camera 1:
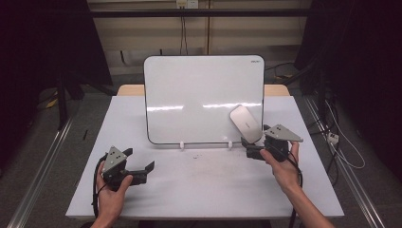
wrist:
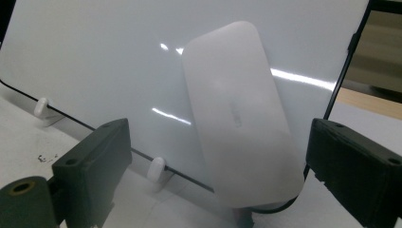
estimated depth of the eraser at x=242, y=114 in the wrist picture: 6.4 in
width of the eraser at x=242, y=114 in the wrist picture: 2.7 in
